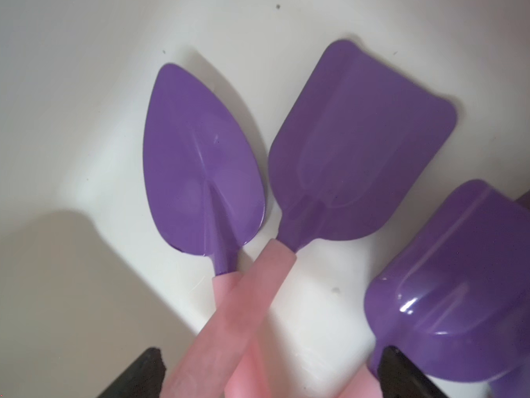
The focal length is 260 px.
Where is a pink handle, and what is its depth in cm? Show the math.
Pixel: (196, 384)
Endpoints: (196, 336), (239, 361)
Apparent size = sqrt((239 - 196)^2 + (361 - 336)^2) = 50 px
Real size ≈ 2.3 cm
Depth = focal length * real size / apparent size = 260 * 2.3 / 50 = 12.0 cm
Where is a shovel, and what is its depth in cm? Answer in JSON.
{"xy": [365, 129], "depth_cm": 13.4}
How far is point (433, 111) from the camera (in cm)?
12.7
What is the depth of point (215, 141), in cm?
14.6
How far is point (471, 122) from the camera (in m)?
0.13
